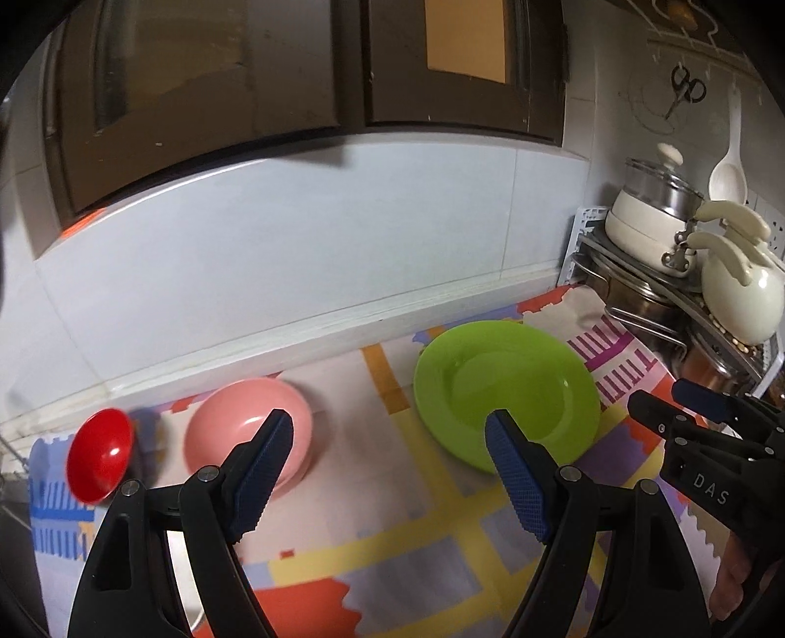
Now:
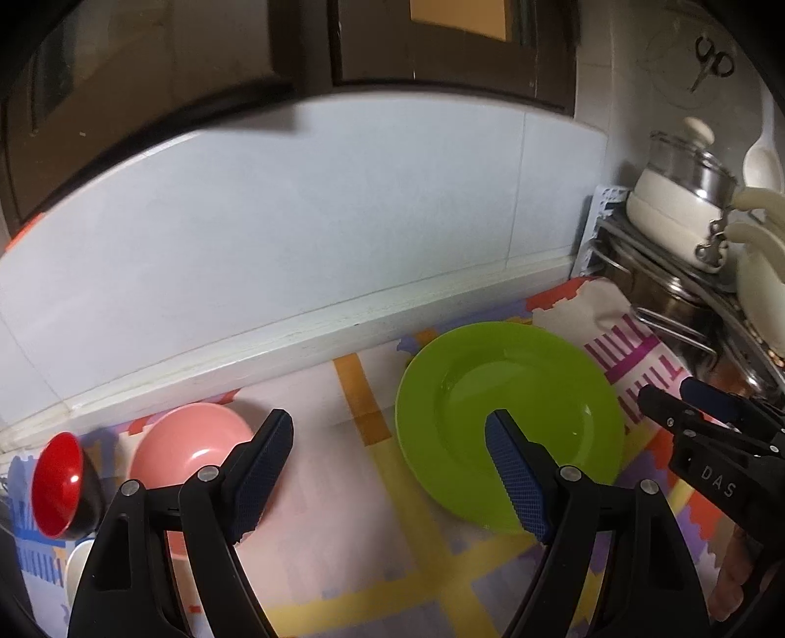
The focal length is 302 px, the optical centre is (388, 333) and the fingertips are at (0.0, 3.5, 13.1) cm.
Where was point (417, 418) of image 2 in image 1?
[431, 391]
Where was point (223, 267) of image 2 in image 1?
[276, 269]
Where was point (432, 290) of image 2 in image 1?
[441, 294]
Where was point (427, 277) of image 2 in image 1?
[437, 283]
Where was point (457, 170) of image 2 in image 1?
[462, 198]
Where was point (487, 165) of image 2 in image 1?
[486, 194]
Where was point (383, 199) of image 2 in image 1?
[404, 220]
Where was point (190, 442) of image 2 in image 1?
[238, 416]
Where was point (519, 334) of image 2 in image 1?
[512, 332]
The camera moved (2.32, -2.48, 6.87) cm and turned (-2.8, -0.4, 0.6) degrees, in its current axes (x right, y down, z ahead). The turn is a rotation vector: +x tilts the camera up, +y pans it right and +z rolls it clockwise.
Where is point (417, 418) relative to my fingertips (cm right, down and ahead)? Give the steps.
Same point in image 1: (431, 391)
Lens distortion: small
With the camera's turn undone = (431, 391) rotated by (2.8, 0.4, -0.6) degrees = (433, 375)
Parallax in y = 375 − 418 = -43 px
Pixels from centre = 375 − 333 = 42 px
Depth = (focal length × move down − pixels from centre × move ahead) / parallax = (302 × (-2.48) − 42 × 6.87) / (-43) = (-748.96 − 288.54) / (-43) = -1037.5 / (-43) = 24.1 cm
Right of the camera ≈ 2.3 cm
Down from the camera ≈ 7.0 cm
Offset = (right, down, depth) − fingertips = (2.3, 7.0, 24.1) − (0.0, 3.5, 13.1) = (2.3, 3.5, 11.0) cm
If I closed now, would that point be between the fingertips? no
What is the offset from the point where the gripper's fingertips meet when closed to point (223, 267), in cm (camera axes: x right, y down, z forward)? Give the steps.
Same point in image 1: (276, 269)
Lens distortion: too large to triangulate
Depth by eye ≈ 21.3 cm
Right of the camera ≈ -13.3 cm
Down from the camera ≈ -5.4 cm
Offset = (right, down, depth) − fingertips = (-13.3, -5.4, 21.3) − (0.0, 3.5, 13.1) = (-13.3, -8.9, 8.2) cm
If I closed now, would that point be between the fingertips? no
